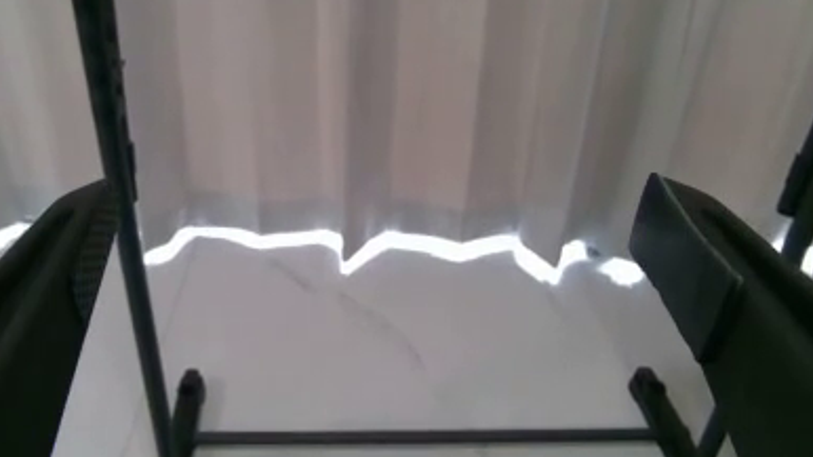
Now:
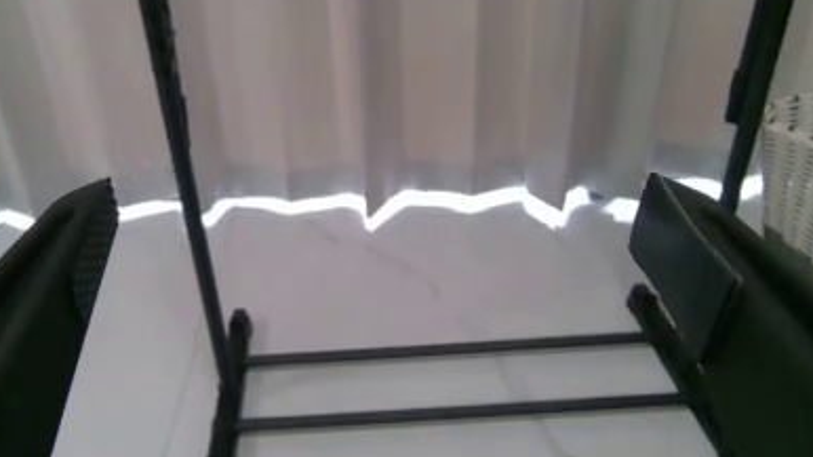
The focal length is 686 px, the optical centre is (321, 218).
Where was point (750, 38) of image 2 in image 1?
out of view
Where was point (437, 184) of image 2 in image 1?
[422, 227]
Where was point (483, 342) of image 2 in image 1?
[468, 429]
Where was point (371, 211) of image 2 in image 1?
[348, 253]
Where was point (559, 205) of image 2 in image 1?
[553, 260]
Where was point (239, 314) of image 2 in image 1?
[190, 376]
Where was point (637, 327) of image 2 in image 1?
[642, 422]
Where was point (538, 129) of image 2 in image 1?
[537, 175]
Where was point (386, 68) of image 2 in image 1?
[375, 97]
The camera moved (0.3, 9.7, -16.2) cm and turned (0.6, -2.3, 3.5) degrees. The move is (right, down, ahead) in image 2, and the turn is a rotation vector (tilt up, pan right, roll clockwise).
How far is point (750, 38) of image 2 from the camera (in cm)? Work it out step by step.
In image 1: out of view, so can't triangulate
Estimated depth ≈ 81.6 cm
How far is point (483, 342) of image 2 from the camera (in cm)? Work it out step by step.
In image 1: (468, 429)
Lens distortion: small
Corrected for the turn = (468, 429) rotated by (-0.6, 2.3, -3.5) degrees = (511, 429)
Disparity in y = 429 − 342 = 87 px
Pixels from centre = 429 − 218 = 211 px
Depth = (focal length × move down − pixels from centre × move ahead) ÷ disparity = (686 × 9.7 − 211 × (-16.2)) ÷ 87 = (6654.2 − (-3418.2)) ÷ 87 = 10072.4 ÷ 87 = 115.8 cm
